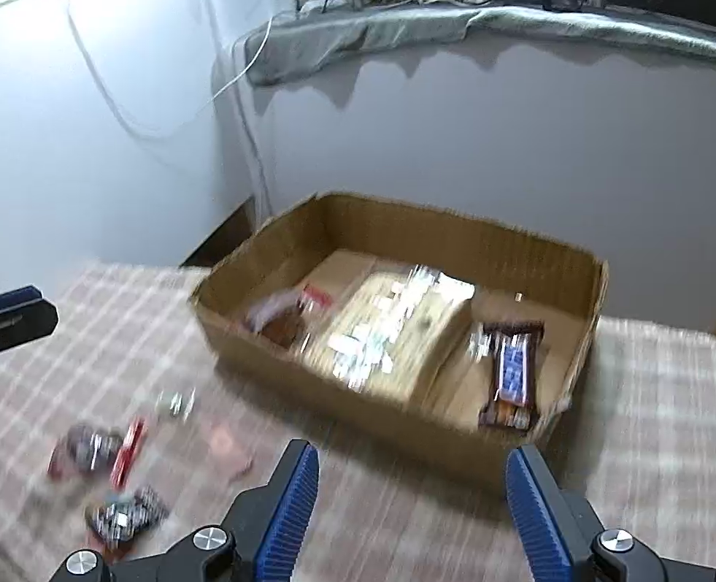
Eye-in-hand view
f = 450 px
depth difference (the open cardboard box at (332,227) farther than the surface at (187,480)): 15.2cm
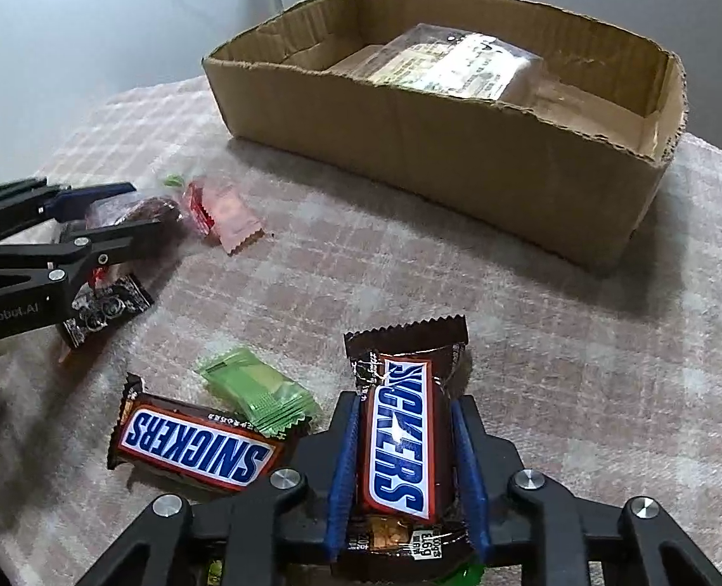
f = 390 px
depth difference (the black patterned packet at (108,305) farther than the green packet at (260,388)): 3.8cm
